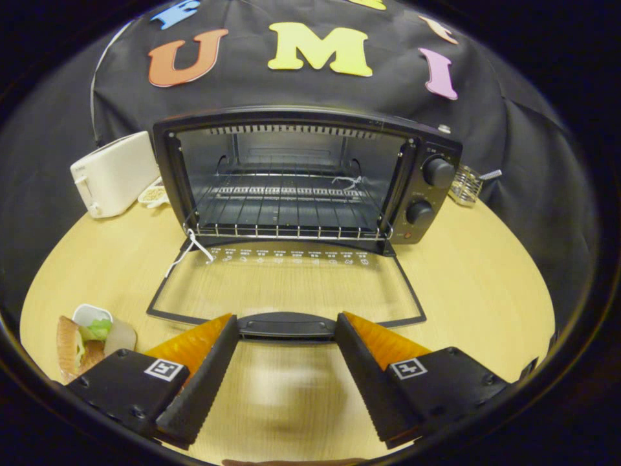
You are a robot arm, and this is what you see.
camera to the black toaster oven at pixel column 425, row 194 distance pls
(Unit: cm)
21.1 cm
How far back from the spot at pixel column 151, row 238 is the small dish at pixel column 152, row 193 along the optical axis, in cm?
7.7 cm
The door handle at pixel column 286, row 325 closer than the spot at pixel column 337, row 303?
yep
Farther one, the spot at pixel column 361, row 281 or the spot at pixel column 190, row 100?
the spot at pixel column 190, row 100
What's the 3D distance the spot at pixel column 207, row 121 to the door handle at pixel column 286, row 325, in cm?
20.8 cm
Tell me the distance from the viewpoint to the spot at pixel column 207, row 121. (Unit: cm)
14.8 cm
